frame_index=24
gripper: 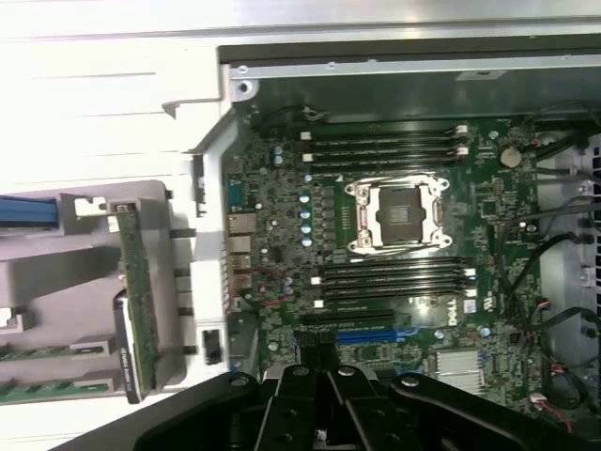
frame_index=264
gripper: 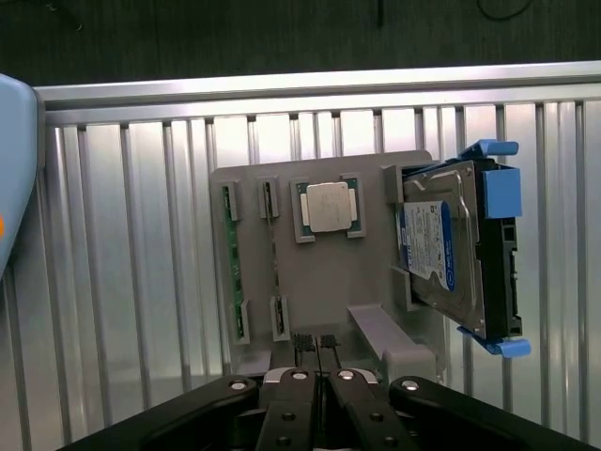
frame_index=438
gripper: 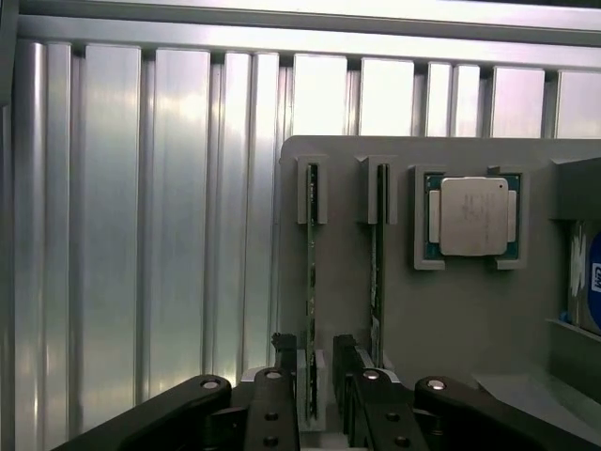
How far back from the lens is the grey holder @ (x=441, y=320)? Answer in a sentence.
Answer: From the lens, the grey holder @ (x=441, y=320) is about 21.7 cm away.
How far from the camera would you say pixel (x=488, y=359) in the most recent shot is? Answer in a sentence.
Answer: In camera coordinates, pixel (x=488, y=359) in the most recent shot has a depth of 22.0 cm.
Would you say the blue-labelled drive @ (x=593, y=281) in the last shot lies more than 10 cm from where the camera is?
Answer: Yes.
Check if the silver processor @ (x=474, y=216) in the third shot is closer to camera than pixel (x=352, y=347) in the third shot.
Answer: No.
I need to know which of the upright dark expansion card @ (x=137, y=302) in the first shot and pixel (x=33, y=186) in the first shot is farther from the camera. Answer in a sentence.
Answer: Between the upright dark expansion card @ (x=137, y=302) in the first shot and pixel (x=33, y=186) in the first shot, the one lying at greater depth is pixel (x=33, y=186) in the first shot.
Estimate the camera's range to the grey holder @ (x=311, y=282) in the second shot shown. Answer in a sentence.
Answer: Looking through the camera, the grey holder @ (x=311, y=282) in the second shot shown is about 34.9 cm away.
